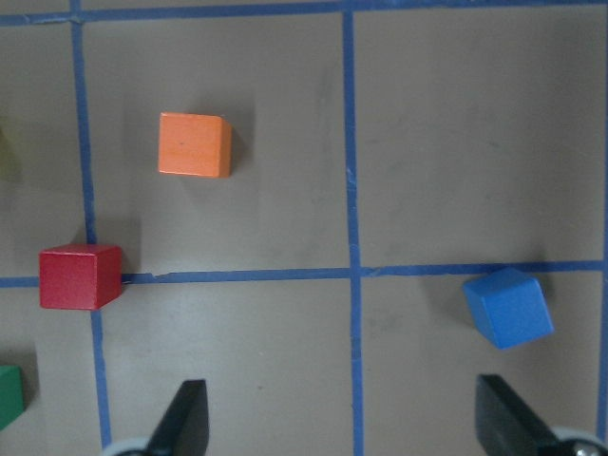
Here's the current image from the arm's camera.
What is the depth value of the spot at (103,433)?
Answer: About 43.1 cm.
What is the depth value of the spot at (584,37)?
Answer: About 39.1 cm.
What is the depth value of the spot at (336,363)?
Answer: About 42.2 cm.
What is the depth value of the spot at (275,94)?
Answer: About 39.8 cm.
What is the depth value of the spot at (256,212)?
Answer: About 40.9 cm.
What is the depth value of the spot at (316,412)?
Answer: About 42.7 cm.
